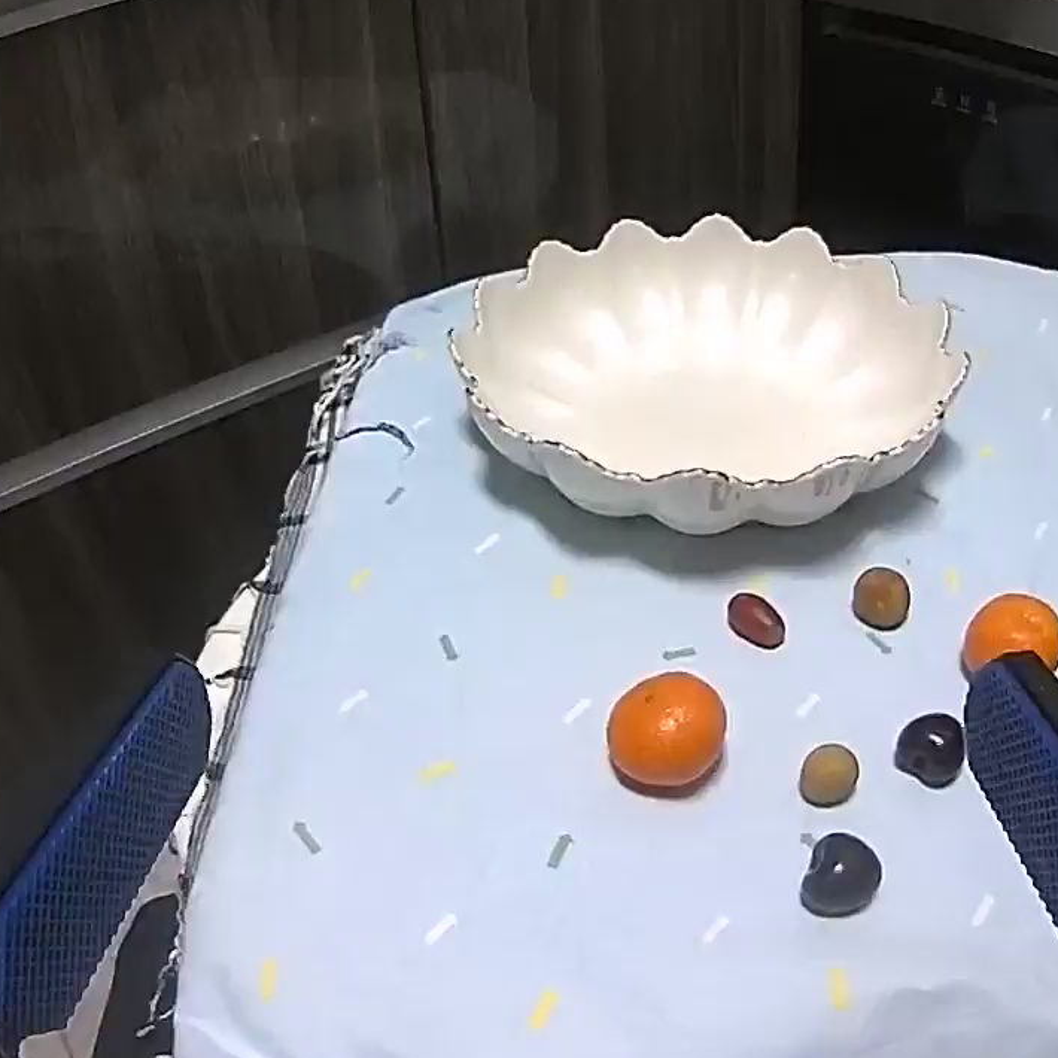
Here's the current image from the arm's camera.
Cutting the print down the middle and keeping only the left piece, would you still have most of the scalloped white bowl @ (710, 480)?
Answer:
No.
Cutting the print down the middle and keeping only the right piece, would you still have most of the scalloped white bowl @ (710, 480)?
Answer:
Yes.
